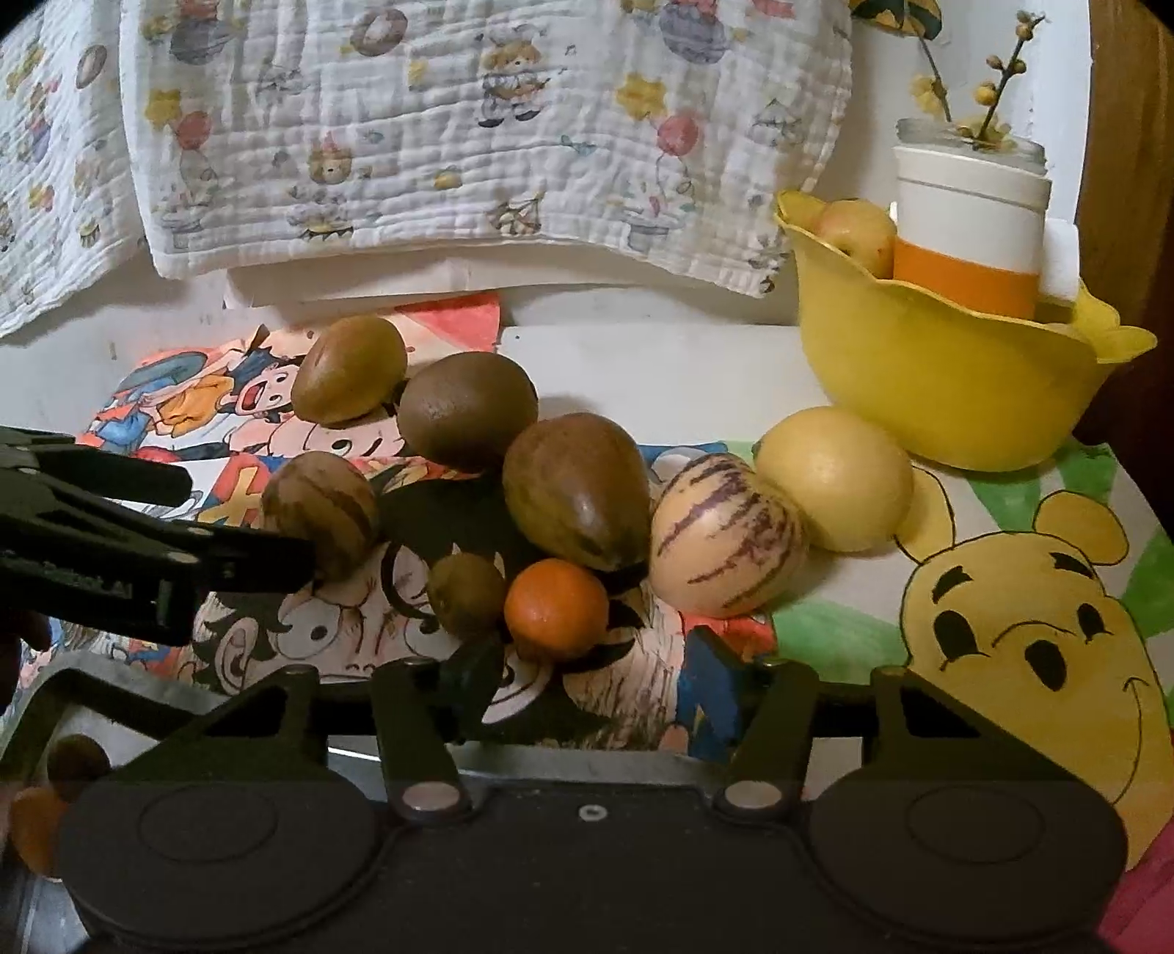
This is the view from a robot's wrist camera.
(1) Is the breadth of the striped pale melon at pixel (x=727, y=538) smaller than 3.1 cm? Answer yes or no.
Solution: No.
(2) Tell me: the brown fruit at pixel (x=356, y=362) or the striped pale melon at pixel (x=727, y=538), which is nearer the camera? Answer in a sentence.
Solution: The brown fruit at pixel (x=356, y=362) and the striped pale melon at pixel (x=727, y=538) differ in depth, and the closer of them is the striped pale melon.
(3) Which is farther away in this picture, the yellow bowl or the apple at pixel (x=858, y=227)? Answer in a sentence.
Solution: Of the yellow bowl and the apple at pixel (x=858, y=227), the more remote from the camera is the apple.
